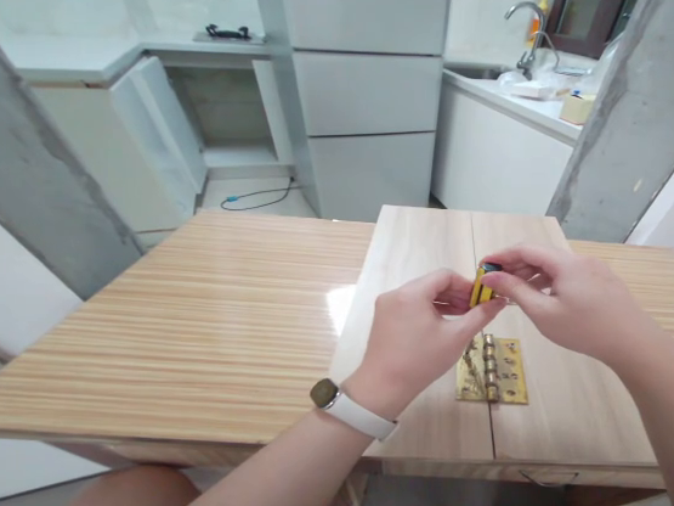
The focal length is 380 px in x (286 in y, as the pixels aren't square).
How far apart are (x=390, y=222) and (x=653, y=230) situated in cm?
52.3

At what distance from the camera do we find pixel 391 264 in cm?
57.0

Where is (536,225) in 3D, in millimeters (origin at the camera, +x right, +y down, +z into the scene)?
(354, -70, 631)

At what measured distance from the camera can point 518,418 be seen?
322 mm

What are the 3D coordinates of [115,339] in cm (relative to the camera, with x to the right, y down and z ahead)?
(-23.9, 13.2, 50.4)

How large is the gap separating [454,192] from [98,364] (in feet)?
5.21

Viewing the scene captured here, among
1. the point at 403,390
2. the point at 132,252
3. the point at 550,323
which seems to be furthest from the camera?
the point at 132,252

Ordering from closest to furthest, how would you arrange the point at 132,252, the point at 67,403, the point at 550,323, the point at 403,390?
the point at 550,323 → the point at 403,390 → the point at 67,403 → the point at 132,252

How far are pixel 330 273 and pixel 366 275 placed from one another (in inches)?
1.98

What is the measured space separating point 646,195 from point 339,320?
0.65m

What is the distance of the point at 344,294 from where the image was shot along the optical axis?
1.686 ft

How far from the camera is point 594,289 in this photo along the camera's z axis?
20.8cm

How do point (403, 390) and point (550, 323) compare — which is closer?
point (550, 323)

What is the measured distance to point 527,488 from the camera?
81.1cm

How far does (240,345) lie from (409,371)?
10.54 inches

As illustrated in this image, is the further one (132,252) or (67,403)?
(132,252)

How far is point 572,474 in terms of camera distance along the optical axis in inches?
14.02

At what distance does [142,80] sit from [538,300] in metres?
1.97

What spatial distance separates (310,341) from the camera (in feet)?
1.51

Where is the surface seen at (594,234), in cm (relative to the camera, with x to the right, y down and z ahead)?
(58.8, -6.5, 77.2)

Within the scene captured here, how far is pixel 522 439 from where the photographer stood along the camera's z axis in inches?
11.93

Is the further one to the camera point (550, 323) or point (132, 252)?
point (132, 252)

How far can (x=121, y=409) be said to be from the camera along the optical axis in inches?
16.68
